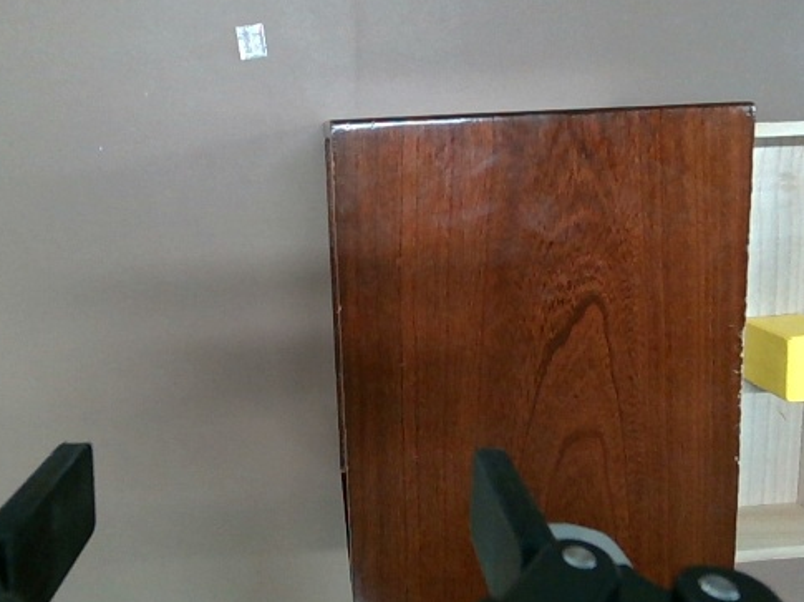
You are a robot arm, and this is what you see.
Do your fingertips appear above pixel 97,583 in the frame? yes
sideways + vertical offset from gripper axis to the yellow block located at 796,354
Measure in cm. 34.3 right and 5.8 down
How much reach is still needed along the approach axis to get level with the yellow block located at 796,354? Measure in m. 0.283
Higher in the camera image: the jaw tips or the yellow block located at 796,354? the yellow block located at 796,354
